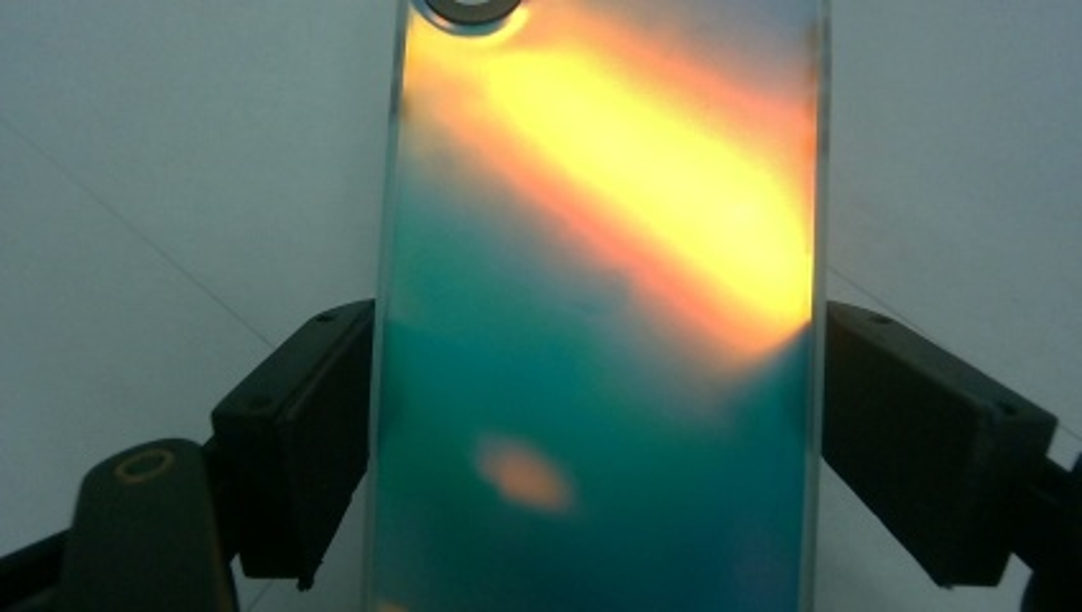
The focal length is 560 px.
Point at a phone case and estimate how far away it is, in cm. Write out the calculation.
Position in the image: (600, 317)
Endpoints: (379, 300), (823, 311)
Size in the image = sqrt((823 - 379)^2 + (311 - 300)^2) = 444 px
Actual size ≈ 6.7 cm
Depth = focal length * actual size / size in the image = 560 * 6.7 / 444 = 8.5 cm
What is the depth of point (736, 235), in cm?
8.4
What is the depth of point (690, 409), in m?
0.08
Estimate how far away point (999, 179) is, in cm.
12.7
